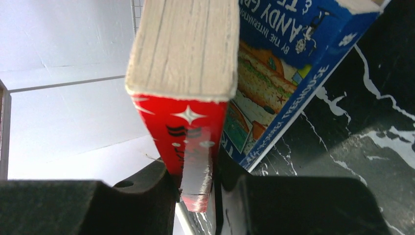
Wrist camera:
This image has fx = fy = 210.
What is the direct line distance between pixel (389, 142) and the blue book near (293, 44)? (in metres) My estimate is 0.076 m.
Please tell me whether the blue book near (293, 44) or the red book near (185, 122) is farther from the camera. The more distant is the blue book.
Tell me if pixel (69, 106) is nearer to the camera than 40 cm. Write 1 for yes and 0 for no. 0
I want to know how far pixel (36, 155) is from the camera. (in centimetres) The depth is 68.0 cm.
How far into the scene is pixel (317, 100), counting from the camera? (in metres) The depth is 0.149 m.
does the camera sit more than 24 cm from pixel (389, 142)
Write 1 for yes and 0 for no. 0
